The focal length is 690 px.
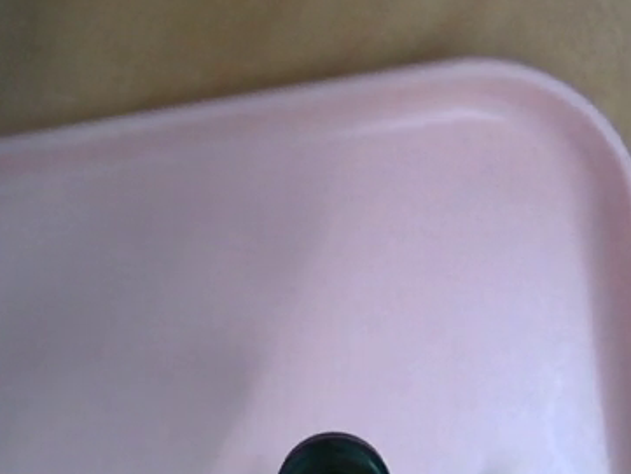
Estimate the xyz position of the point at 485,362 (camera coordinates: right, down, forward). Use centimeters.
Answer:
(3.7, 2.8, 14.8)

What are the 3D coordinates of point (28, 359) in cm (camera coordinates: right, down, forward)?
(-6.3, 2.7, 15.0)

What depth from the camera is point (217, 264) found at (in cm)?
14.8

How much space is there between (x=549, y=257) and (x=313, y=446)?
0.239ft

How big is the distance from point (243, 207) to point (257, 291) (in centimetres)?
1.8

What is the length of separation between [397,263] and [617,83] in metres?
0.06

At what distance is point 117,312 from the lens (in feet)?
0.49

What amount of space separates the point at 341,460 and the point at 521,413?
0.06m

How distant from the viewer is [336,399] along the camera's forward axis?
0.15 m

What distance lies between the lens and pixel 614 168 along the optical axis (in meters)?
0.14

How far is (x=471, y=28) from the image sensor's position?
0.486 feet

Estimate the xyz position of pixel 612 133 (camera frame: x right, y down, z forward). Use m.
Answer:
(0.058, -0.020, 0.134)

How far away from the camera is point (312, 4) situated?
0.15m

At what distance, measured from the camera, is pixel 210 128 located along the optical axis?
0.14 metres

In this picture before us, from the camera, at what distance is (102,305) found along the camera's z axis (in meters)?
0.15

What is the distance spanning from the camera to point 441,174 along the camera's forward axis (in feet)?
0.48

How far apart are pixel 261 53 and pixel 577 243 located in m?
0.08

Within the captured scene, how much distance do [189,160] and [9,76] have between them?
0.04m
